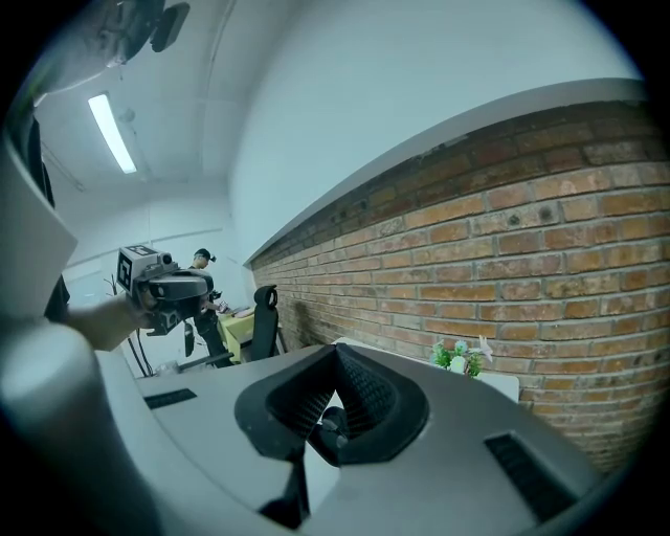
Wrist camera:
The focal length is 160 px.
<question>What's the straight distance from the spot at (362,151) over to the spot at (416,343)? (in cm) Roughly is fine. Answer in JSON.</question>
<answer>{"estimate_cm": 67}</answer>
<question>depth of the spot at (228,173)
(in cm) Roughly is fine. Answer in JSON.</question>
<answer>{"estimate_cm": 226}</answer>
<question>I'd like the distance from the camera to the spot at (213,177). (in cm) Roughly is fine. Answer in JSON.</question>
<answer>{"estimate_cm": 230}</answer>
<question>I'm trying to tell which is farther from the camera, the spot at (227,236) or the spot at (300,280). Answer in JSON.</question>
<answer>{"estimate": "spot at (227,236)"}</answer>
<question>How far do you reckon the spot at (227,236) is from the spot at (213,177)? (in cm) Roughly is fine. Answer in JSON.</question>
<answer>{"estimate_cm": 123}</answer>
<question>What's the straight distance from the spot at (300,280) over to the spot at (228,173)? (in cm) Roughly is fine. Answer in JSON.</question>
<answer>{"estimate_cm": 268}</answer>
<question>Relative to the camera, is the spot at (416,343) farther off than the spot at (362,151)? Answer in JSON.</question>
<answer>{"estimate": true}</answer>
